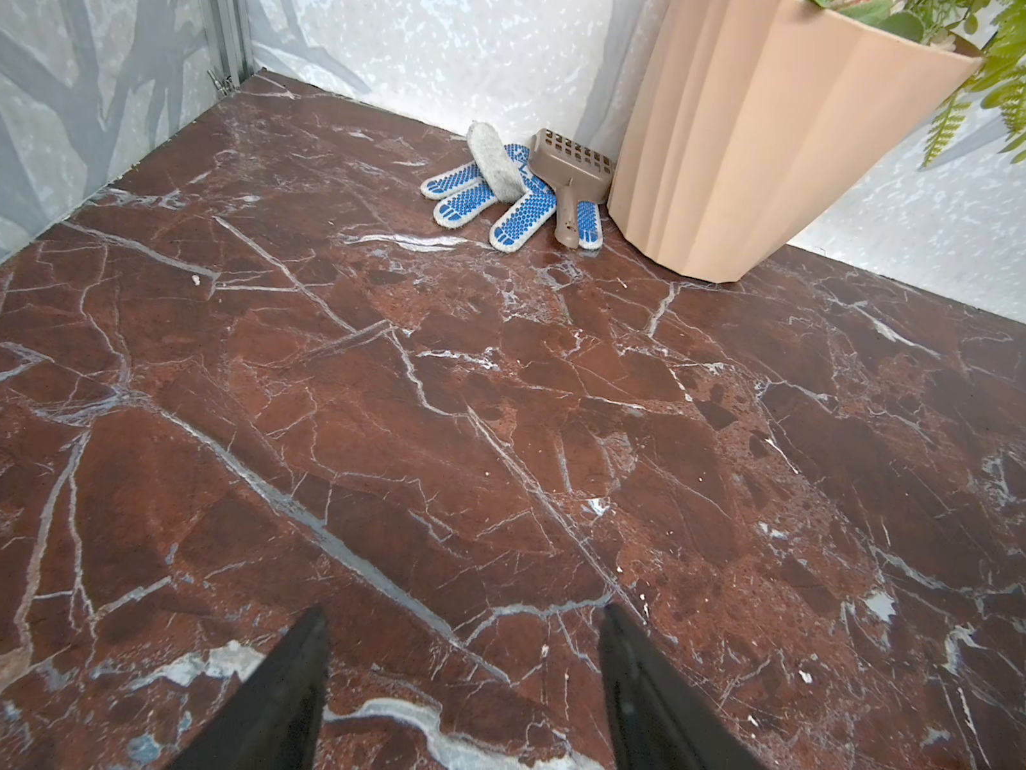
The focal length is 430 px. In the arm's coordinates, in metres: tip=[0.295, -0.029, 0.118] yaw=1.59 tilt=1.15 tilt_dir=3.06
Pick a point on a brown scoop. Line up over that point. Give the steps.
Brown scoop: at (569, 167)
Where the gripper would land: (399, 690)
Gap right in the picture ≈ 0.128 m
Gap up in the picture ≈ 0.390 m
Picture right, in the arm's axes = (cos(yaw), sin(yaw)) = (cos(1.59), sin(1.59)) = (-0.019, 1.000)
Picture up, in the arm's axes = (-sin(yaw), cos(yaw)) = (-1.000, -0.019)
Move = gap right · picture right + gap up · picture up = 0.128 · (-0.019, 1.000) + 0.390 · (-1.000, -0.019) = (-0.392, 0.121) m
Target = tip + move = (0.295, -0.029) + (-0.392, 0.121) = (-0.097, 0.092) m
Length of the move = √((-0.392)² + 0.121²) = 0.410 m
Already lined up (within 0.02 m)? 0.410 ≥ 0.02, so no
